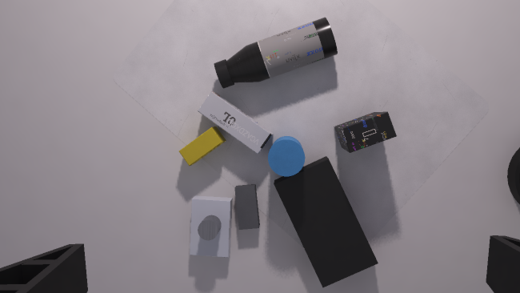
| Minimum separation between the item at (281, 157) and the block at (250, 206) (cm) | 3.4 cm |
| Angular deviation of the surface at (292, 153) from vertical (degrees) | 90° |
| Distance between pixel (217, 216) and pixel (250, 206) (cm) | 3.9 cm |
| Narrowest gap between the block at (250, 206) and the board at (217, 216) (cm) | 0.6 cm |
